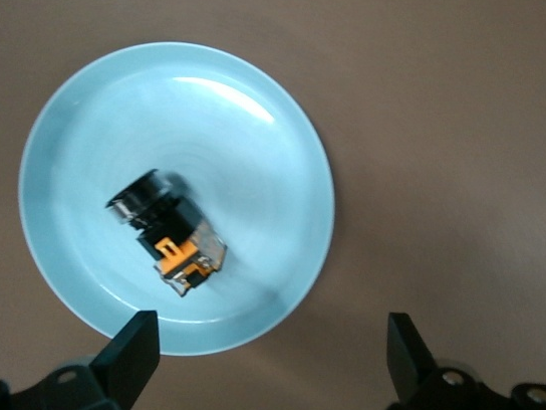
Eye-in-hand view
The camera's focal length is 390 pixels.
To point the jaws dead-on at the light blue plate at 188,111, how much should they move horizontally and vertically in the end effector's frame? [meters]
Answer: The gripper should go 0.056 m to the left and 0.101 m up.
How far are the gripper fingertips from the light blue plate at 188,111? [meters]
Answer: Distance is 0.142 m.
